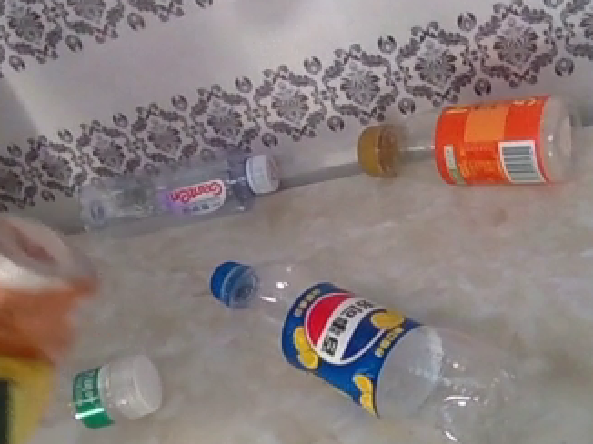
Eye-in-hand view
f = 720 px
Prompt: Along whichever side is longest, how long is the blue-labelled bottle at pixel <442, 381>?
[A] 9 inches
[B] 6 inches
Response: A

Prompt: What is the depth value of the blue-labelled bottle at pixel <442, 381>?
[A] 15 inches
[B] 10 inches
Response: A

Prompt: Ignore everything else; how wide is the blue-labelled bottle at pixel <442, 381>?
[A] 2 inches
[B] 4 inches
Response: A

